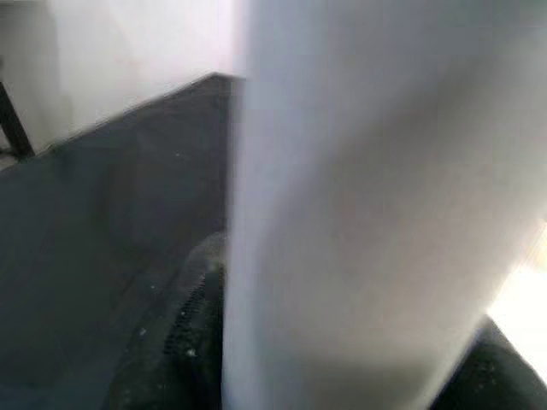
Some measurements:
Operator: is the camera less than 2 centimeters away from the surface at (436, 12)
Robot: no
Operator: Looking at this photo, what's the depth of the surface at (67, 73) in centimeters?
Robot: 85.4 centimeters
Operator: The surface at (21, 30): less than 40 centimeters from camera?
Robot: no
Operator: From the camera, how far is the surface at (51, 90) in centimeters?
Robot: 88.6 centimeters
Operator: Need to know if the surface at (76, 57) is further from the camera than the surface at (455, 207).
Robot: yes
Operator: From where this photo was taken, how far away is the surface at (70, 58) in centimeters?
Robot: 83.5 centimeters
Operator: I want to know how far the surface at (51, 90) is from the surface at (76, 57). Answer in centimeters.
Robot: 12.7 centimeters
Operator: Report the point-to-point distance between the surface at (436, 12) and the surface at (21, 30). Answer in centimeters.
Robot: 107.2 centimeters
